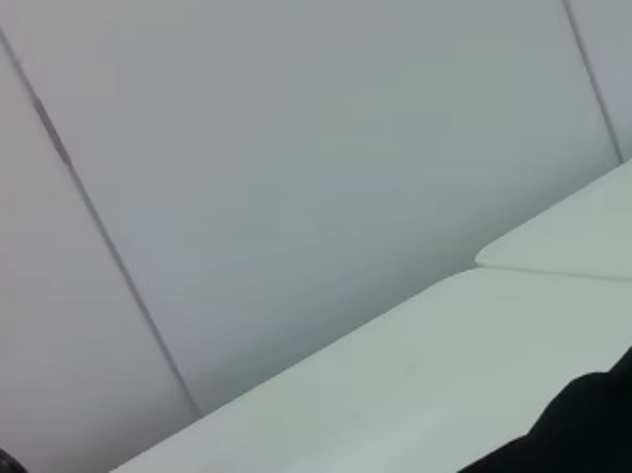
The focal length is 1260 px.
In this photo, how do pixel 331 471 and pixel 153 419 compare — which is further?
pixel 153 419

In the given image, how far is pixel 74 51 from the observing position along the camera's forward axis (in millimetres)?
860

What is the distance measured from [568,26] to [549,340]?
0.36 m

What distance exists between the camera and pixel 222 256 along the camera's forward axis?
0.90 metres

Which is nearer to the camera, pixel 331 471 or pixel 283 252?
pixel 331 471

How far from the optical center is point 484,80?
3.134 ft

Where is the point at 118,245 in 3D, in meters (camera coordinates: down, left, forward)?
(0.007, 0.132, 0.879)

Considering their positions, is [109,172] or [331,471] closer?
[331,471]

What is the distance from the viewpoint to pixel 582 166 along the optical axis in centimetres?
99.1

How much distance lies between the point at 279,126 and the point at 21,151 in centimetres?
17.2

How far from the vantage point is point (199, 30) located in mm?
884

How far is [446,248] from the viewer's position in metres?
0.96

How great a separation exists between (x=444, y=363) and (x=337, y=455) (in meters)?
0.10

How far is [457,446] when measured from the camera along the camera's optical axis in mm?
624

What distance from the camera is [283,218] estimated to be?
914 mm

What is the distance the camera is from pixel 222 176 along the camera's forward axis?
0.90 m

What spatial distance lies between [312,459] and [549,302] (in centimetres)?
18.1

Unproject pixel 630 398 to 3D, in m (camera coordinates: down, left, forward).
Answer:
(0.076, -0.147, 0.580)

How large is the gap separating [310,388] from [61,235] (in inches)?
7.84

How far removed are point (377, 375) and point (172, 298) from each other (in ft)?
0.62

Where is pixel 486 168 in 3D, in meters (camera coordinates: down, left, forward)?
(-0.052, -0.130, 0.963)
